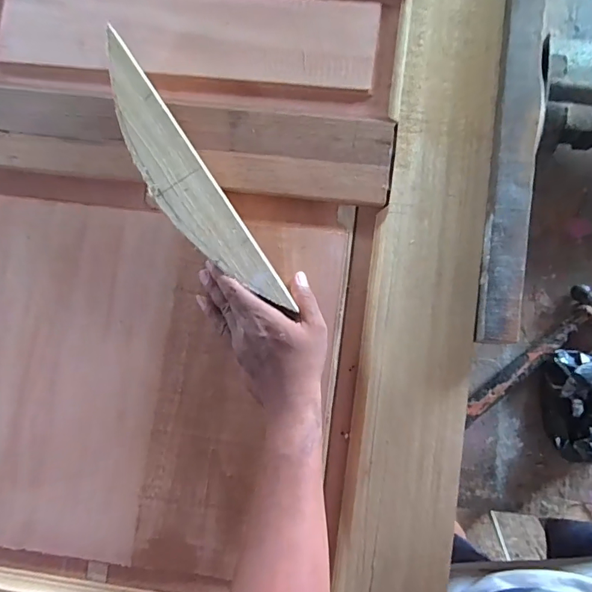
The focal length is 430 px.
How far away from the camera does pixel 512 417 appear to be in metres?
0.538

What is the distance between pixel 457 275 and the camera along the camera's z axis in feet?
1.541

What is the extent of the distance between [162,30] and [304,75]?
0.184m

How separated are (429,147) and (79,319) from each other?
17.84 inches

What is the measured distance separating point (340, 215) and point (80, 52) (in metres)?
0.379

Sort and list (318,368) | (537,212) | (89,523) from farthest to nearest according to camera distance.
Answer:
(537,212)
(89,523)
(318,368)

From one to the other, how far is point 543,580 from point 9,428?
662 mm

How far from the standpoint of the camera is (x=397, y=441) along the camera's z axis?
457 millimetres

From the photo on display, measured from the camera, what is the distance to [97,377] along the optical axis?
508mm

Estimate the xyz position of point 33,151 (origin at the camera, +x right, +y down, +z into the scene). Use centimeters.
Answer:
(-31.2, -17.3, 53.6)

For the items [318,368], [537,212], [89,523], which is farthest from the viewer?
[537,212]

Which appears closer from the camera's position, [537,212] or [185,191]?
[185,191]

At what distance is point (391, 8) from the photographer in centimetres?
52.8

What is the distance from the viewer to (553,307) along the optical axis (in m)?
0.544

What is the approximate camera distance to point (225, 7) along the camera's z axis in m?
0.545

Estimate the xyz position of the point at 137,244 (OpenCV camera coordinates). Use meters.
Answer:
(-0.186, -0.061, 0.521)

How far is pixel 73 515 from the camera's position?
0.495m

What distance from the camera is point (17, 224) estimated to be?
1.728 feet

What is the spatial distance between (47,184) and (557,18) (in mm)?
714

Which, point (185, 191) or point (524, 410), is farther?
point (524, 410)

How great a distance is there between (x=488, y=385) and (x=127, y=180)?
0.513 m

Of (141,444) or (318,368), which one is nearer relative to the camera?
(318,368)

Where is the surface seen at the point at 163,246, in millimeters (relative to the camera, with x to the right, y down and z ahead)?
(-155, -58, 517)
